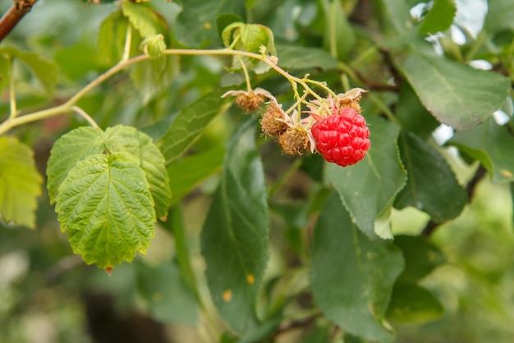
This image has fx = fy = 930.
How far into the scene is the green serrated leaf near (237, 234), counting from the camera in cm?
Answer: ~34.5 centimetres
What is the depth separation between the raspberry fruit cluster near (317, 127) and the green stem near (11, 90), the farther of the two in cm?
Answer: ~5.6 centimetres
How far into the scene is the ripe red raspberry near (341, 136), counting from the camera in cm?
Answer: ~26.8 centimetres
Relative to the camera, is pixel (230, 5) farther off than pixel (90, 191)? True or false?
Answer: True
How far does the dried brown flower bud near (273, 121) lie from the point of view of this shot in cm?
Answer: ~28.3 centimetres
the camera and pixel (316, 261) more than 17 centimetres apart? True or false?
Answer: True
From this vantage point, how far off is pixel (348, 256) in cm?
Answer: ~35.2 centimetres
